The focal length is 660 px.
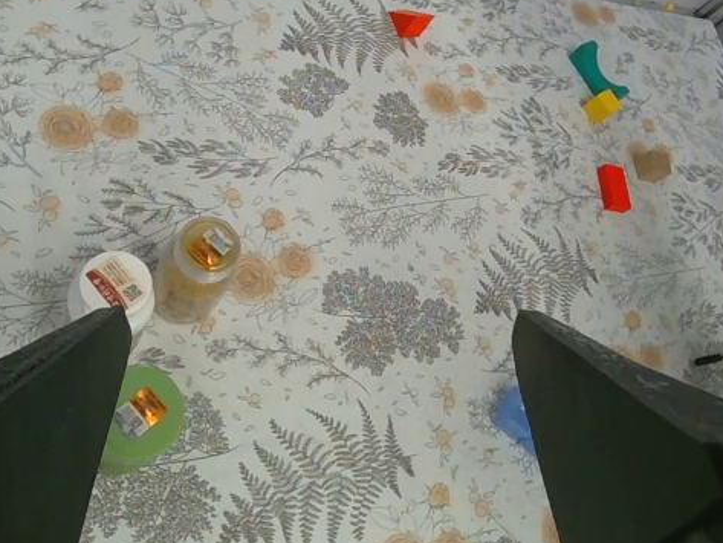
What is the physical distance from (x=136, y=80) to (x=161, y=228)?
0.134 m

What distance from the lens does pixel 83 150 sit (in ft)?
1.601

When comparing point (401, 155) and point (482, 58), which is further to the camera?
point (482, 58)

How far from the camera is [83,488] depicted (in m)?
0.122

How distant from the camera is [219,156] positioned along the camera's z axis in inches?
21.09

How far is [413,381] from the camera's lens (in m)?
0.540

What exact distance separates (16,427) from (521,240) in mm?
587

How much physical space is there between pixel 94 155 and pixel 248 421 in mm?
233

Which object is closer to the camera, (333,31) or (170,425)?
(170,425)

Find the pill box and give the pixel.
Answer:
[511,413]

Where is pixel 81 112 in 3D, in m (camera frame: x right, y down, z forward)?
(-0.220, -0.125, 0.498)

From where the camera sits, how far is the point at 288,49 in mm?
605

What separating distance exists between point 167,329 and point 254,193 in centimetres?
13.7

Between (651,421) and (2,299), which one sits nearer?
(651,421)

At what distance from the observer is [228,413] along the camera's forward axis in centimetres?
46.8

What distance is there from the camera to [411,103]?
0.647 m

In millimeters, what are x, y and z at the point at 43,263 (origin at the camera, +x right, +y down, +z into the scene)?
(-223, -5, 448)

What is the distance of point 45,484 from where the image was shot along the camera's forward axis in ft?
0.347
